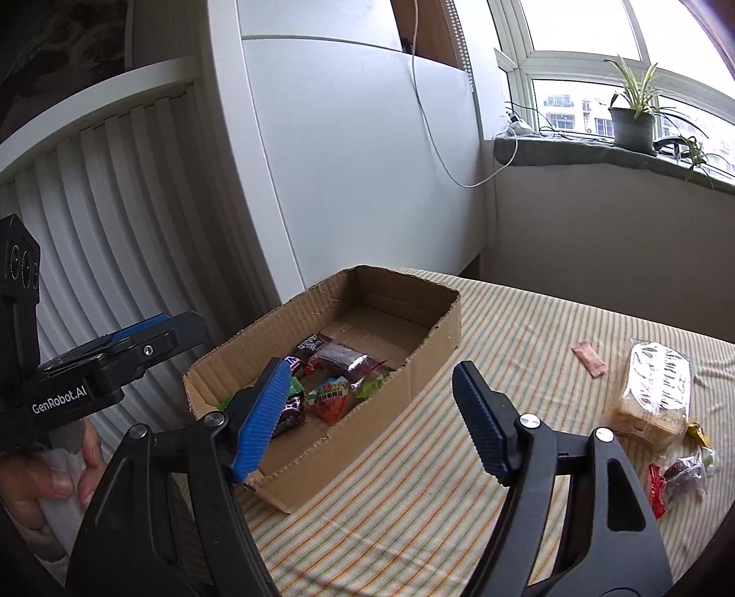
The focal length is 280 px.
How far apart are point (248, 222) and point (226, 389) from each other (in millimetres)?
185

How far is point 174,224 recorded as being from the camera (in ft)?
1.029

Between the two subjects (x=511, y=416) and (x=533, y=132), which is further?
(x=533, y=132)

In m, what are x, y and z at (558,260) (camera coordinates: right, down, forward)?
(0.519, -0.083, 0.649)

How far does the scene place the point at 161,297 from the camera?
322 millimetres

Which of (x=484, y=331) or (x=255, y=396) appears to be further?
(x=484, y=331)

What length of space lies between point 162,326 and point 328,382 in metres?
0.169

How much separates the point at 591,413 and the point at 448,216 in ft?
1.631

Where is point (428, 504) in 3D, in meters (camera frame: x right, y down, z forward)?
(0.043, 0.153, 0.158)

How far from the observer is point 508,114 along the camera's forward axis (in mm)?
802

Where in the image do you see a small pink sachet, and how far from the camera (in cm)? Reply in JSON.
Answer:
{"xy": [589, 358], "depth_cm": 22.3}

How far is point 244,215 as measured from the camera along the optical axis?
0.274 metres

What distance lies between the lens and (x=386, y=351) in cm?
30.8

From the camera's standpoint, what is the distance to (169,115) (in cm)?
25.7

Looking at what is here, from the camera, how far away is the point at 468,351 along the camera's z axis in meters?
0.288

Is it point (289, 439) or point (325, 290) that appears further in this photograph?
point (325, 290)

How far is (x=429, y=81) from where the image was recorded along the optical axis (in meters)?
0.443

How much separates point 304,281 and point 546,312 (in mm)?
309
